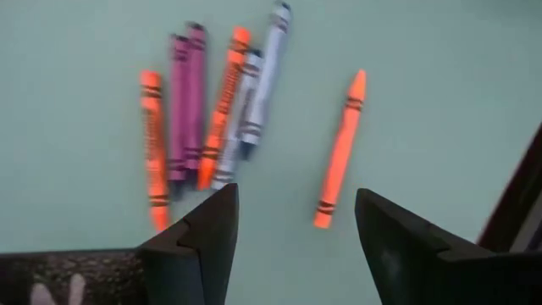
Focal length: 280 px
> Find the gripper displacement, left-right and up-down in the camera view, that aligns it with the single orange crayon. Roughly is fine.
21 mm right, 8 mm up
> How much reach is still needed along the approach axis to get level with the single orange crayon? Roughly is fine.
30 mm
